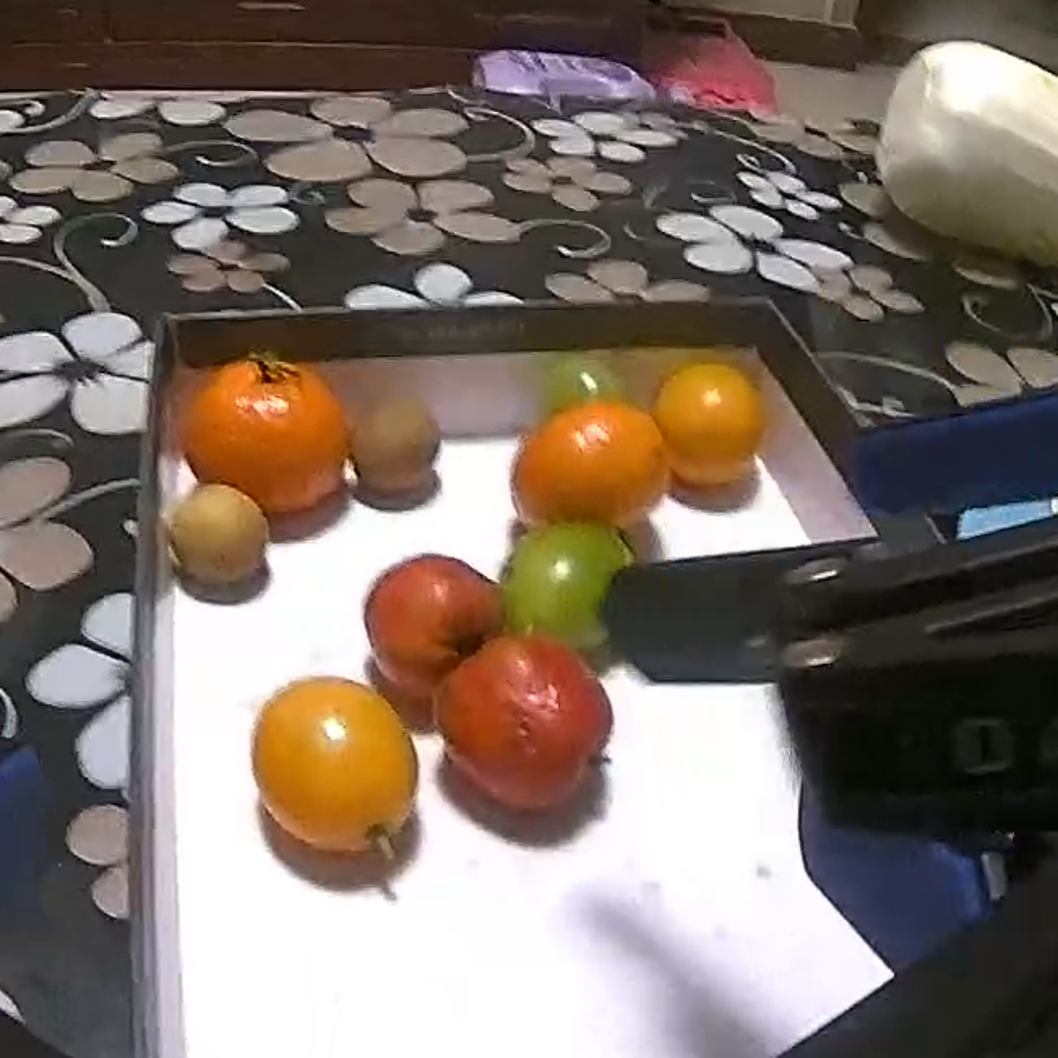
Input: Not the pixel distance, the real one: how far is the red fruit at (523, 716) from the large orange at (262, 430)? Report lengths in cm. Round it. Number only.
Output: 11
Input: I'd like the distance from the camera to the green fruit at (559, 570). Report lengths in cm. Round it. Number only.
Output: 27
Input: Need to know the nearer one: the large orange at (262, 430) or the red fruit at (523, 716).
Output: red fruit
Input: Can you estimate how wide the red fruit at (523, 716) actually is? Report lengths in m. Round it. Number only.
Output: 0.03
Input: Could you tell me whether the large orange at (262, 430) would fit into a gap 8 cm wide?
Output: yes
